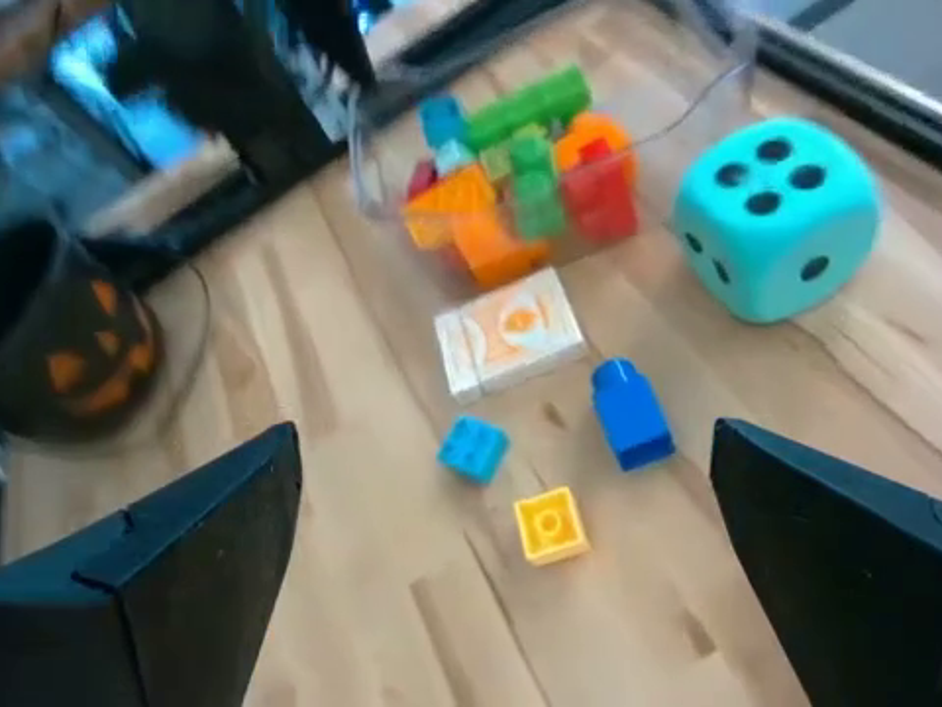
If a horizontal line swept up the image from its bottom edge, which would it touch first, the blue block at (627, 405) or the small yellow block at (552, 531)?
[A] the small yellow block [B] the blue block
[A] the small yellow block
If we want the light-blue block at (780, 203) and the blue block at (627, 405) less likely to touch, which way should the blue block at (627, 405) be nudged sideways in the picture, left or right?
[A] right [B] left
[B] left
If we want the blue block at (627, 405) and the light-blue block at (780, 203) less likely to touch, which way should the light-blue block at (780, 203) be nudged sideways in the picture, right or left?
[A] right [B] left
[A] right
